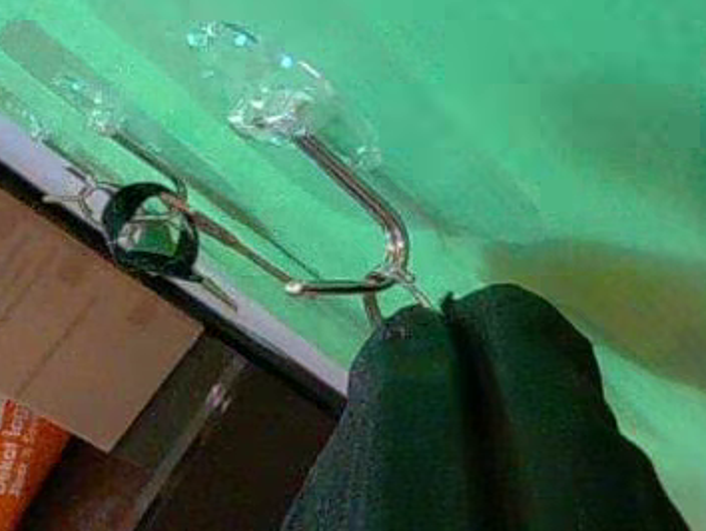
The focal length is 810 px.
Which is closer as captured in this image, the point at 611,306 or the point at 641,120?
the point at 641,120

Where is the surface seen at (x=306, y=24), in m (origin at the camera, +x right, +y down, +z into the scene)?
(-0.005, -0.027, 0.088)

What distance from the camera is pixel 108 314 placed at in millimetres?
847

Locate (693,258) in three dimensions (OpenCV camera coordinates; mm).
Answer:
(35, -1, 82)

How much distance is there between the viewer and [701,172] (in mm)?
70

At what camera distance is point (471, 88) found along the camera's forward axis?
78mm

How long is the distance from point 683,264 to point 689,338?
0.052 feet

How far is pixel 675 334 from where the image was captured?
0.098 m

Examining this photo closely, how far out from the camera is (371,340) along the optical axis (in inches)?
3.44

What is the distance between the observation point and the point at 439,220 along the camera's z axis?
0.109 metres

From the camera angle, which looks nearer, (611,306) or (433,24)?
(433,24)

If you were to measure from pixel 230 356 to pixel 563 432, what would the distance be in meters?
0.770

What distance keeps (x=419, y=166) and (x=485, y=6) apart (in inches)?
1.33

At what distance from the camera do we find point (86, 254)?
0.828 meters

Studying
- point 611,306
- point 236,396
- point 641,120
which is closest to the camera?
point 641,120

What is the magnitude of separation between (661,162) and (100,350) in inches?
33.03

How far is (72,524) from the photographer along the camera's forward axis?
2.815 feet

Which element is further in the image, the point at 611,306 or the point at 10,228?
the point at 10,228

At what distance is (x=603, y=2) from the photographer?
6.1cm

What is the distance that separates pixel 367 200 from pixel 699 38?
0.061m

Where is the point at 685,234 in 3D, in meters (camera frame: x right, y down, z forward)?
(0.033, -0.003, 0.079)

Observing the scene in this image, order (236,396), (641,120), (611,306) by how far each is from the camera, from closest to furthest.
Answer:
(641,120) < (611,306) < (236,396)
